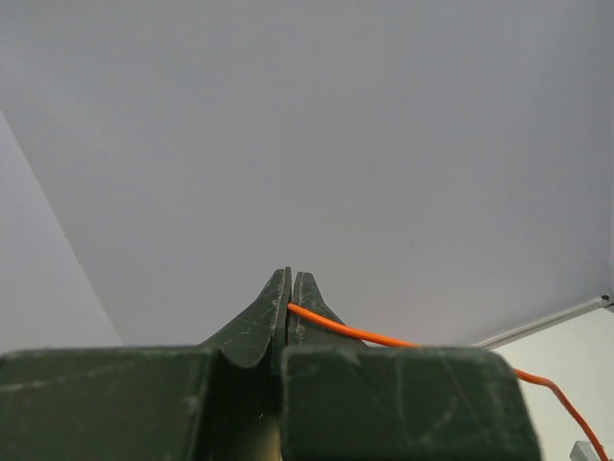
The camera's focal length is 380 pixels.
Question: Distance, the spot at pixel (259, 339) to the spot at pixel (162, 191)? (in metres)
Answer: 0.654 metres

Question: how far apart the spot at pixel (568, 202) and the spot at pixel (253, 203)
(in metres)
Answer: 0.750 metres

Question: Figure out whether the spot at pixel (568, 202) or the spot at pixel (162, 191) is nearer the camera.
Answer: the spot at pixel (162, 191)

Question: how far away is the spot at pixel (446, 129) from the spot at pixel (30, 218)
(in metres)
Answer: 0.763 metres

